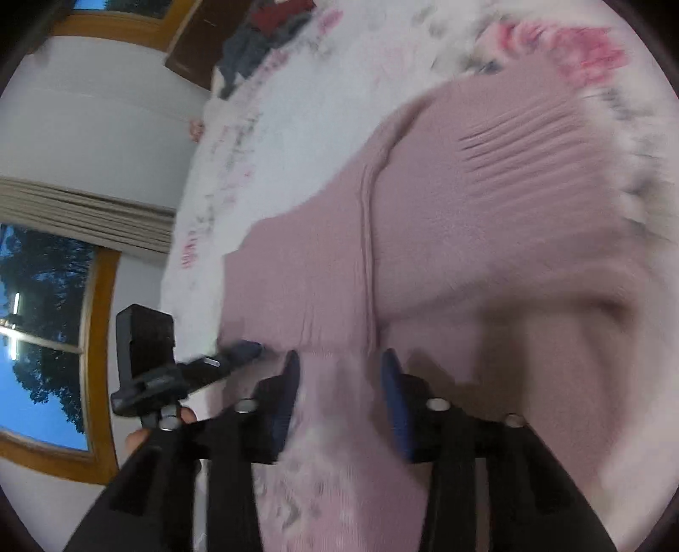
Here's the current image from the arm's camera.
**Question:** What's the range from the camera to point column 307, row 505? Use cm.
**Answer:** Around 17.7cm.

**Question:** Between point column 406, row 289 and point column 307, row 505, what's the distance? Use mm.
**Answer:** They're about 214mm apart.

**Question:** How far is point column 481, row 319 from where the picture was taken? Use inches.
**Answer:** Looks like 4.5in.

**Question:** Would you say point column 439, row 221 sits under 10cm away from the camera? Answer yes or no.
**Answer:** no

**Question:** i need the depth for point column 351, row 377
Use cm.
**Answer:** Point column 351, row 377 sits about 17.4cm away.

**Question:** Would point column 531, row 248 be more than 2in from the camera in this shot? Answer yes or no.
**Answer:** yes

